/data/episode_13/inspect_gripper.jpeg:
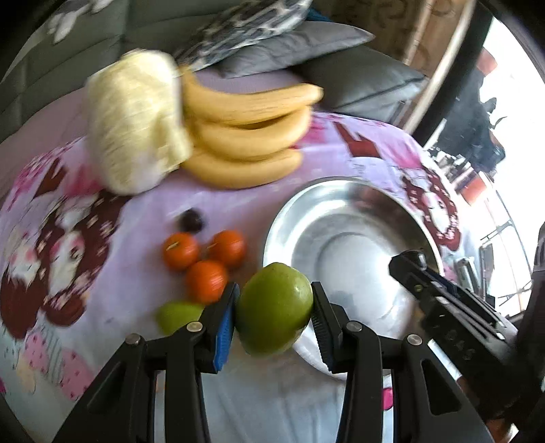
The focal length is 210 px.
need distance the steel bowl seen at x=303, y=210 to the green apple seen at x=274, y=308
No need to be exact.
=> 6 inches
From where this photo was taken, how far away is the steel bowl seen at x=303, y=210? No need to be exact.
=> 9 inches
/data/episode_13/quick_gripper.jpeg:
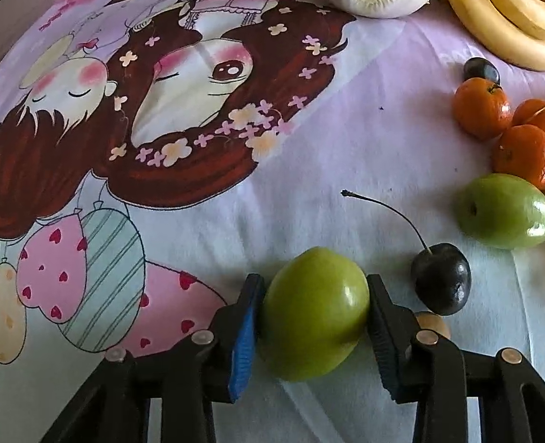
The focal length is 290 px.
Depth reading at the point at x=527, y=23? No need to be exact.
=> 5 inches
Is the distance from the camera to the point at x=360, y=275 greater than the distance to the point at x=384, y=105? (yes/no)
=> no
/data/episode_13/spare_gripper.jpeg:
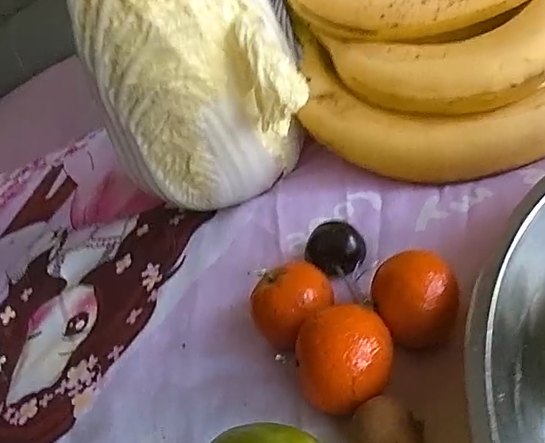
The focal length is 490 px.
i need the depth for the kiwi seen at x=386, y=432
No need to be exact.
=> 6 inches
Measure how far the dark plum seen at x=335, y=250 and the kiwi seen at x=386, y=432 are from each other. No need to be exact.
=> 4 inches
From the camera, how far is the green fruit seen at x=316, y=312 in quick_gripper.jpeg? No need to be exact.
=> 4 inches
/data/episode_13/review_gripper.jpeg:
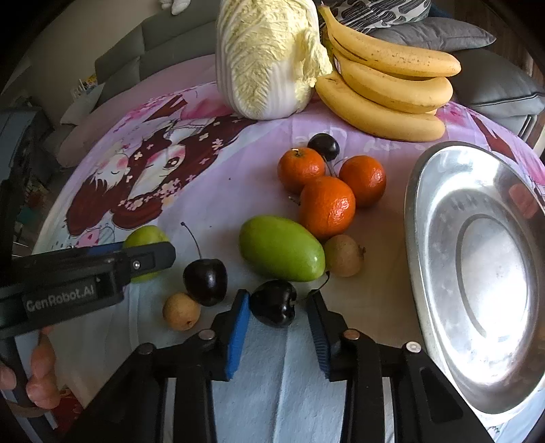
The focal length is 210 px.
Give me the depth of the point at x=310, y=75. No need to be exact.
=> 5 inches
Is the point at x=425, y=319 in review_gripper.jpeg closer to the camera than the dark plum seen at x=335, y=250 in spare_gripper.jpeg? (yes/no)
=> yes
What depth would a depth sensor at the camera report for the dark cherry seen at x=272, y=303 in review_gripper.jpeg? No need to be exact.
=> 4 inches
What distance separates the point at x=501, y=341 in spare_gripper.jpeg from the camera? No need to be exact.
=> 6 inches
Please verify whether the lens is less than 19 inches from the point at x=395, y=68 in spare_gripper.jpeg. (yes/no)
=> yes
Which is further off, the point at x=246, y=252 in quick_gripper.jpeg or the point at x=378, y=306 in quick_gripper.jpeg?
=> the point at x=246, y=252 in quick_gripper.jpeg
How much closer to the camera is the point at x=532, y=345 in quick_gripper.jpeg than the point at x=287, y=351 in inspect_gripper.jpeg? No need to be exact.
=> 3 inches
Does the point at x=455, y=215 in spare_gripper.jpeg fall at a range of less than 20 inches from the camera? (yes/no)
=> yes
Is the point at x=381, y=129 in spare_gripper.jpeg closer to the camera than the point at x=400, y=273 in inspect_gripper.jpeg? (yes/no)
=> no
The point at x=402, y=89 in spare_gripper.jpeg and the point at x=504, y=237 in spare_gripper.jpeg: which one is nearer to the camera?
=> the point at x=504, y=237 in spare_gripper.jpeg
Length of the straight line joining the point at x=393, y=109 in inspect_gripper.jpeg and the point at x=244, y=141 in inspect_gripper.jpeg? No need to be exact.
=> 20 inches
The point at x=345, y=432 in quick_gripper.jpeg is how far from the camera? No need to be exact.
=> 4 inches
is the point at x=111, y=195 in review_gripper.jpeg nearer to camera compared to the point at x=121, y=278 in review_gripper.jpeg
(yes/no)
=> no
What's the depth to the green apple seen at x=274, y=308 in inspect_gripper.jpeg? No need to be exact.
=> 4 inches
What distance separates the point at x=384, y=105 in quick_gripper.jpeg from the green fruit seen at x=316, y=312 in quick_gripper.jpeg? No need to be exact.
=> 5 inches
